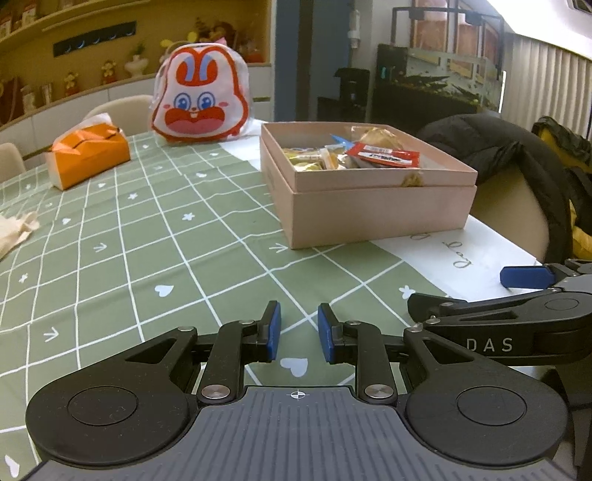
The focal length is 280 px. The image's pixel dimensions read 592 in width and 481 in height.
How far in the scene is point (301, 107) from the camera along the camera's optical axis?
113.95 inches

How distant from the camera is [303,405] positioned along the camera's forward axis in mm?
56

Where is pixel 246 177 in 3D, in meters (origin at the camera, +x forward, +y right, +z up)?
(0.349, -0.065, 0.088)

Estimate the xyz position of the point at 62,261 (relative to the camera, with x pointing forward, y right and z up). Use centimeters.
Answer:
(19.6, -22.5, -1.6)

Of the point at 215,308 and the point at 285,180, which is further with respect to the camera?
the point at 285,180

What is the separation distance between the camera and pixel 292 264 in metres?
0.208

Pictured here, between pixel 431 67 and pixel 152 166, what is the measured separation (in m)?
2.182

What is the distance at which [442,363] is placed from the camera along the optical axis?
0.077 m

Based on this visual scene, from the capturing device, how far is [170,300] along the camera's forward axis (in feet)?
0.567

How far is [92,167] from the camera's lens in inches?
14.29

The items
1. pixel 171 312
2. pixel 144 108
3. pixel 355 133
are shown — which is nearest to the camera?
pixel 171 312

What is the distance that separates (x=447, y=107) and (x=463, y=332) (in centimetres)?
192.5

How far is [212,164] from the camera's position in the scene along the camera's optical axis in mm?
388

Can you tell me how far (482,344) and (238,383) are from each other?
0.101 metres

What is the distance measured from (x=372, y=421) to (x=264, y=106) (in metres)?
1.505

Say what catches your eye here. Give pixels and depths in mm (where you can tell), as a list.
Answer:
- orange tissue box (89, 155): 351 mm
- pink cardboard box (370, 211): 223 mm
- bunny-face bag (200, 93): 440 mm
- pale cloth (15, 229)
- red packet (385, 155): 276 mm

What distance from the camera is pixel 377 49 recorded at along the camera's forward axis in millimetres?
1751

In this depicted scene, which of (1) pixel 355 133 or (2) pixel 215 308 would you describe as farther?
(1) pixel 355 133
